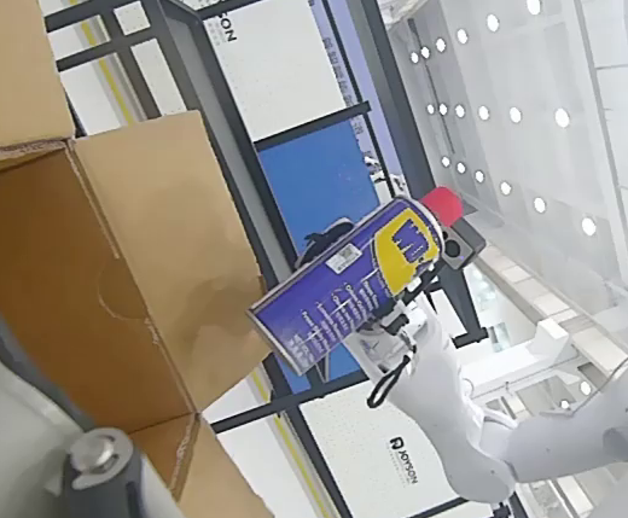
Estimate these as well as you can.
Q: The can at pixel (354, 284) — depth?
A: 45.1 centimeters
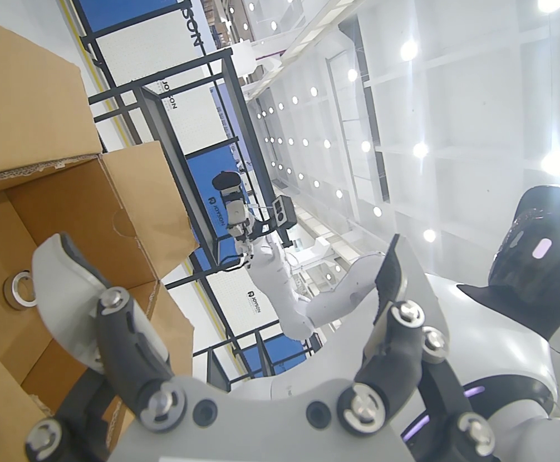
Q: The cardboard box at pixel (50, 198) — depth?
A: 37.2 centimeters
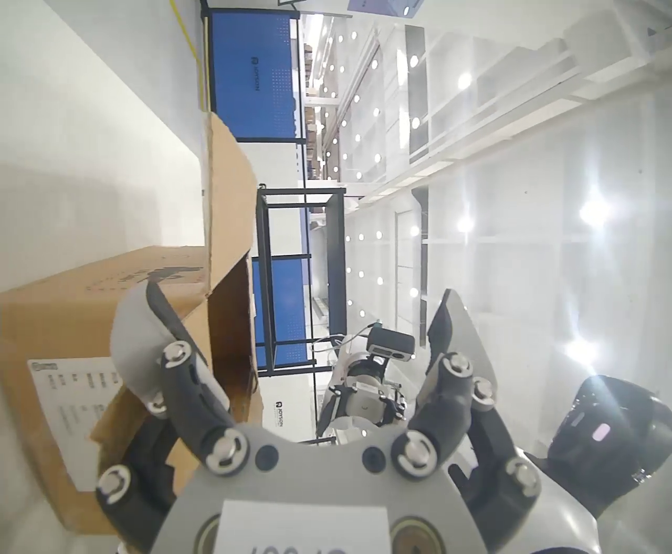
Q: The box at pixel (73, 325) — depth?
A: 12.7 centimeters
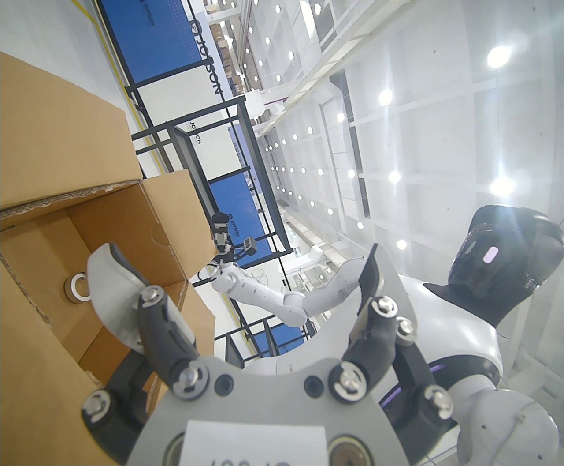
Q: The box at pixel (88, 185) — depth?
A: 22.9 centimeters
